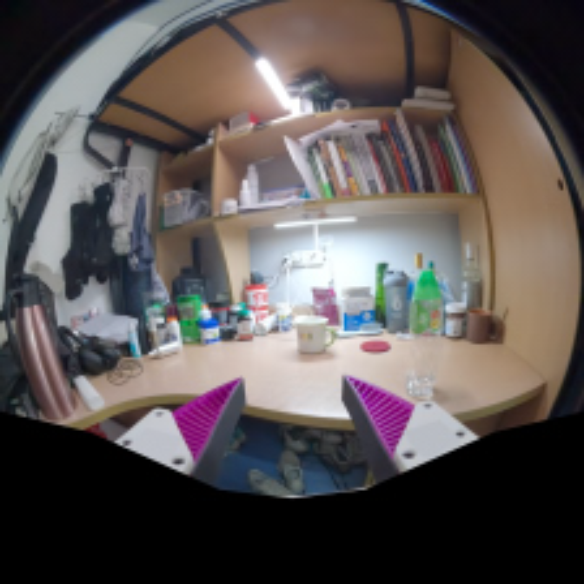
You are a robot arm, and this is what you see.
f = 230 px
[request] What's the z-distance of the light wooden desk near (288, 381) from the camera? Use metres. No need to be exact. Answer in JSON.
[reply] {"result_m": 0.48}
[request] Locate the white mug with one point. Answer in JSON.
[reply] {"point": [314, 335]}
